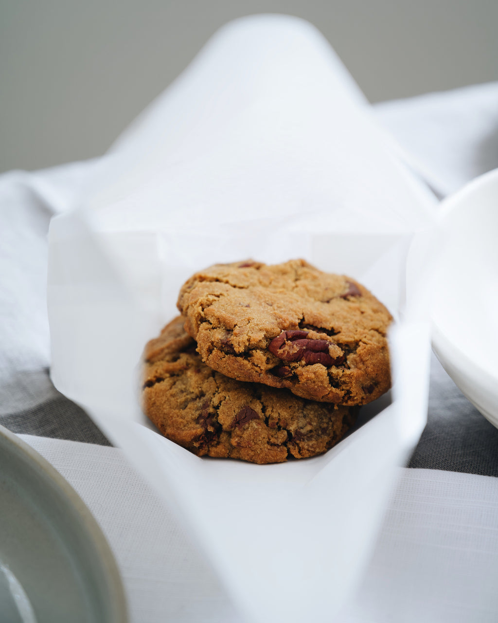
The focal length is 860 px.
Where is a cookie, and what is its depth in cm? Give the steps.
Position in the image: (230, 408)
Edges: (144, 376), (331, 445)
Size in pixels = sqrt((331 - 144)^2 + (445 - 376)^2) = 199 px
Real size ≈ 7.4 cm
Depth = focal length * real size / size in pixels = 860 * 7.4 / 199 = 32.0 cm
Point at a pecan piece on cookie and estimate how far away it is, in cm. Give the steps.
Position in the image: (302, 349)
Edges: (270, 342), (344, 357)
Size in pixels = sqrt((344 - 270)^2 + (357 - 342)^2) = 76 px
Real size ≈ 2.7 cm
Depth = focal length * real size / size in pixels = 860 * 2.7 / 76 = 30.6 cm
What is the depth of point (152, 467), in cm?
27.5
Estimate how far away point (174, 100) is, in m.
0.36
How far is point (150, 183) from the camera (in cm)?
36.9
